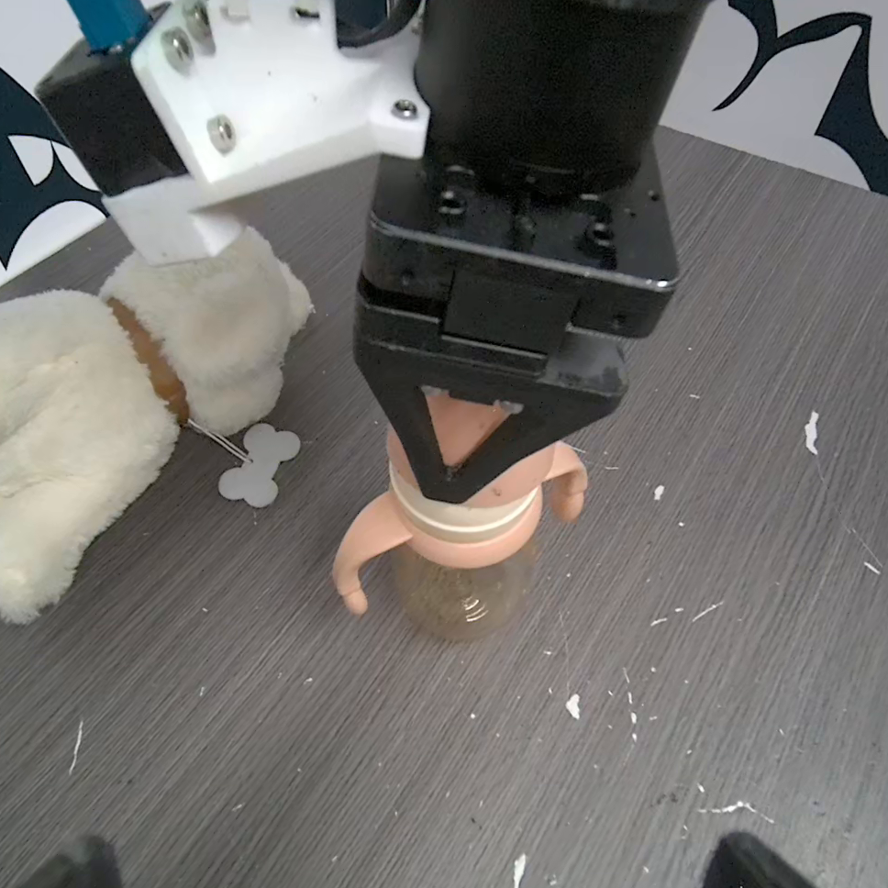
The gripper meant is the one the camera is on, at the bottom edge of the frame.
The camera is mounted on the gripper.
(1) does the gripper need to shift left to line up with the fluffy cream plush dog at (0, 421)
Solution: yes
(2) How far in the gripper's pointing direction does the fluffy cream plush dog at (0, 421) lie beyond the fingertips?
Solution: 20.6 cm
